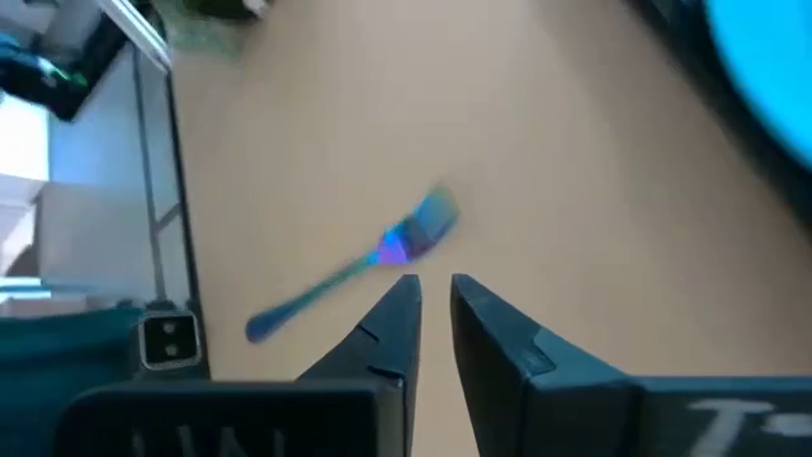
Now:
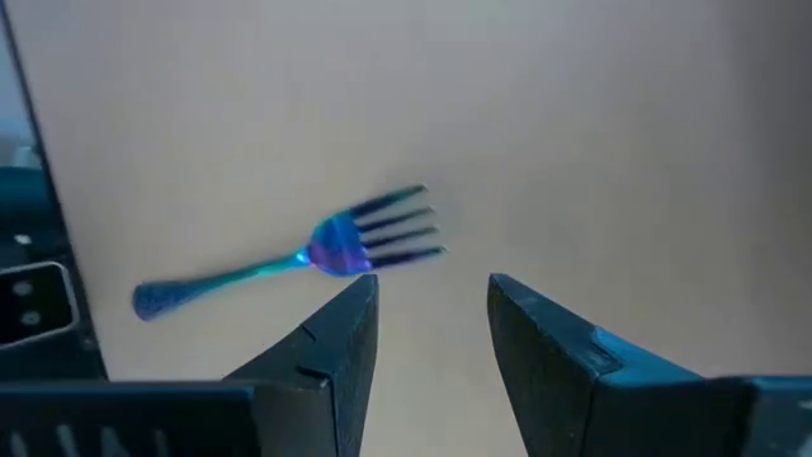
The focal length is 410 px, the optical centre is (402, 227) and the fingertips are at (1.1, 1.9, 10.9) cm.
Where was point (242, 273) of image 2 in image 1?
[333, 282]
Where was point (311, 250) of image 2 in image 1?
[380, 251]
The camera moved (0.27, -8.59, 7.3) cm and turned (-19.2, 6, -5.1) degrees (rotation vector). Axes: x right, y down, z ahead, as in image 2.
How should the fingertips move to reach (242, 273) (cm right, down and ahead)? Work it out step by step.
Match in image 1: (333, 282)
Lens distortion: small
Corrected for the turn = (333, 282) rotated by (19.2, -6, 5.1) degrees = (288, 134)
Disparity in y = 134 - 273 = -139 px
Pixels from centre = 134 - 227 = -93 px
Depth = (focal length * move down - pixels from centre * move ahead) / disparity = (410 * (-8.59) - (-93) * 7.3) / (-139) = (-3521.9 - (-678.9)) / (-139) = -2843 / (-139) = 20.5 cm
Right of the camera = (x - centre x) * depth / focal length = (242 - 402) * 20.5 / 410 = -8.0 cm
Down from the camera = (y - centre y) * depth / focal length = (273 - 227) * 20.5 / 410 = 2.3 cm
Offset = (right, down, depth) - fingertips = (-8.0, 2.3, 20.5) - (1.1, 1.9, 10.9) = (-9.1, 0.4, 9.6) cm
If I closed now, would that point be between the fingertips? no
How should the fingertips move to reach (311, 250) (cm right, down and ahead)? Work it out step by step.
Match in image 1: (380, 251)
Lens distortion: small
Corrected for the turn = (380, 251) rotated by (19.2, -6, 5.1) degrees = (339, 106)
Disparity in y = 106 - 250 = -144 px
Pixels from centre = 106 - 227 = -121 px
Depth = (focal length * move down - pixels from centre * move ahead) / disparity = (410 * (-8.59) - (-121) * 7.3) / (-144) = (-3521.9 - (-883.3)) / (-144) = -2638.6 / (-144) = 18.3 cm
Right of the camera = (x - centre x) * depth / focal length = (311 - 402) * 18.3 / 410 = -4.1 cm
Down from the camera = (y - centre y) * depth / focal length = (250 - 227) * 18.3 / 410 = 1.0 cm
Offset = (right, down, depth) - fingertips = (-4.1, 1.0, 18.3) - (1.1, 1.9, 10.9) = (-5.2, -0.9, 7.4) cm
If I closed now, would that point be between the fingertips? no
